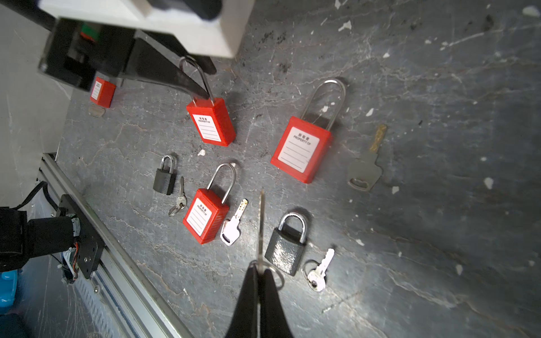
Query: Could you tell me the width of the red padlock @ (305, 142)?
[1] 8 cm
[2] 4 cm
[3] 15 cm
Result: 2
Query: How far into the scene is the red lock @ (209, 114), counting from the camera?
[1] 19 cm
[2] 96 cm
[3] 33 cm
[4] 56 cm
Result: 1
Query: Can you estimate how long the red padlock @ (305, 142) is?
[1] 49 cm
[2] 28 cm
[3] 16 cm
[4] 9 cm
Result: 4
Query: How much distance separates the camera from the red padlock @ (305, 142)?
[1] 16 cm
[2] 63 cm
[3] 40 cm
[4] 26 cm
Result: 1
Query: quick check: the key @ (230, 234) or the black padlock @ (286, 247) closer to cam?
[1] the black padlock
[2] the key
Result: 1
